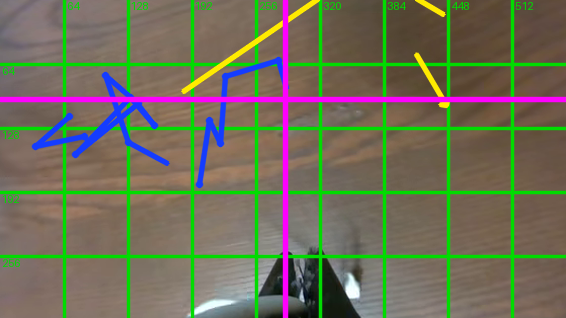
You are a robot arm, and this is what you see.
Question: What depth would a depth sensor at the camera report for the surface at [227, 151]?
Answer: The depth is 33.1 centimeters.

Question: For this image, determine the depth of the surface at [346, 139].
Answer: It's about 30.1 centimeters away.

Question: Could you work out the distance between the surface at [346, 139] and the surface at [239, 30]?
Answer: I get 15.9 centimeters.

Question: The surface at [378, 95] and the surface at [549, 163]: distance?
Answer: 14.8 centimeters

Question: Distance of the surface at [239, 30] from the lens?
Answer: I'd estimate 34.1 centimeters.

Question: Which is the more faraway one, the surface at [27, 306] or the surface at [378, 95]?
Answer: The surface at [27, 306] is the farther one.

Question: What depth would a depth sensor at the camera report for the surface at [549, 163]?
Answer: Its depth is about 25.8 centimeters.

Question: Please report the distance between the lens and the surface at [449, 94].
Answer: 28.3 centimeters, roughly.

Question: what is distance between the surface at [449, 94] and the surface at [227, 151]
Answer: Somewhere around 21.2 centimeters.

